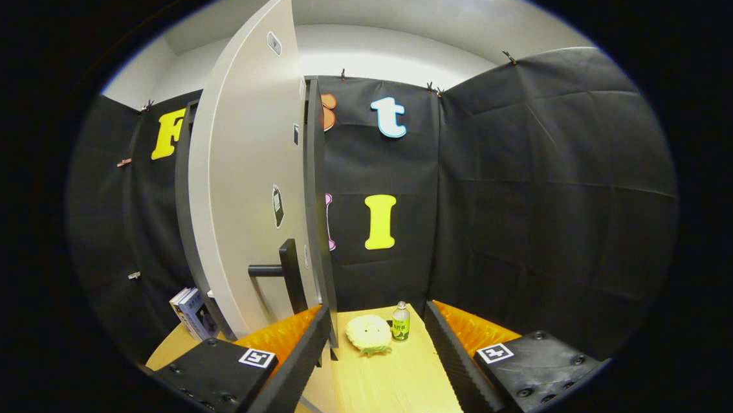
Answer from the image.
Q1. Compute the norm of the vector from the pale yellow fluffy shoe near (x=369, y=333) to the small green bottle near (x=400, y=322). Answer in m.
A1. approximately 0.118 m

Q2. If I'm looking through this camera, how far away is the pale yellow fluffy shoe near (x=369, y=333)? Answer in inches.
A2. approximately 23.4 in

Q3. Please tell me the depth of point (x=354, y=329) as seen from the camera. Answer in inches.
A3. approximately 24.4 in

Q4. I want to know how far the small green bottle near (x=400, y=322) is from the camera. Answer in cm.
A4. approximately 61.5 cm

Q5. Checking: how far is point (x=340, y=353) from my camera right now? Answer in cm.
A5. approximately 55.3 cm

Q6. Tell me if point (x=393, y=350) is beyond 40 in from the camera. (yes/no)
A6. no

